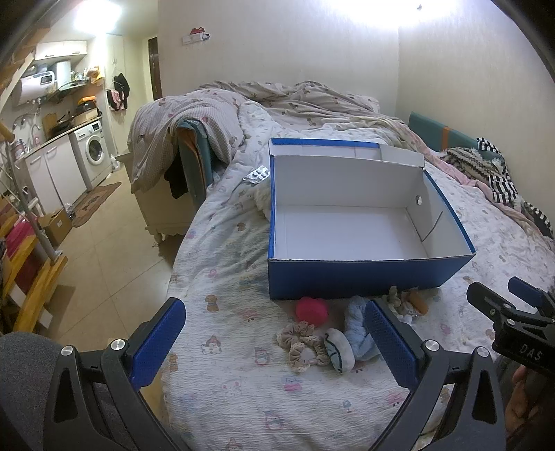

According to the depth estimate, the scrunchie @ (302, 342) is twenty-seven centimetres from the camera.
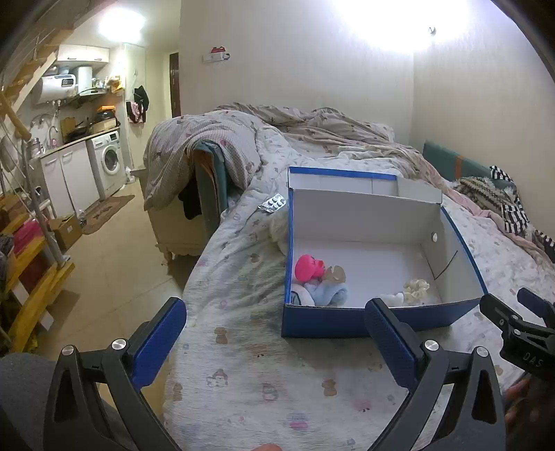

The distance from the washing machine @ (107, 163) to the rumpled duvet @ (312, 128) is two hundred fifty-four centimetres.
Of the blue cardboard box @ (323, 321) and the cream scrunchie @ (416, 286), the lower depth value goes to the blue cardboard box.
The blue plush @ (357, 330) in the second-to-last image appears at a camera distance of twenty-five centimetres.
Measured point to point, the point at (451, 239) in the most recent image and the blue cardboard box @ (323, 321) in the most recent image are thirty-one centimetres apart.
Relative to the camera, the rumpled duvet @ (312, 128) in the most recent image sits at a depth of one hundred forty-two centimetres.
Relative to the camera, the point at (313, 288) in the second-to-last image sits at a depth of twenty-nine centimetres.
